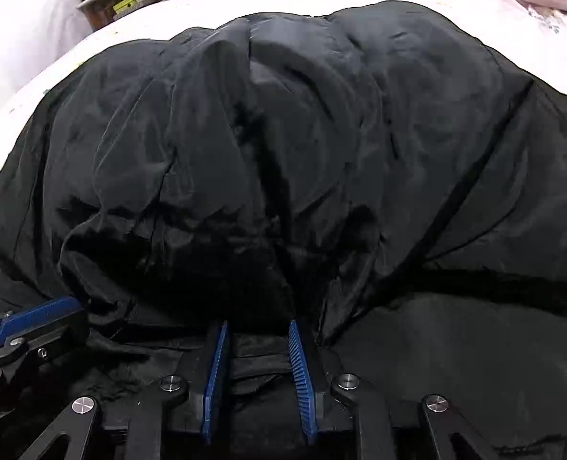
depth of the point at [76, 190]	102 mm
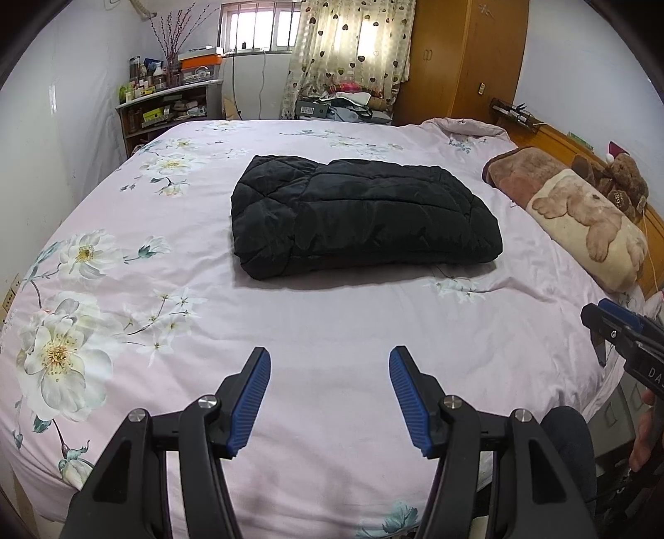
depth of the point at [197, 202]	458 mm
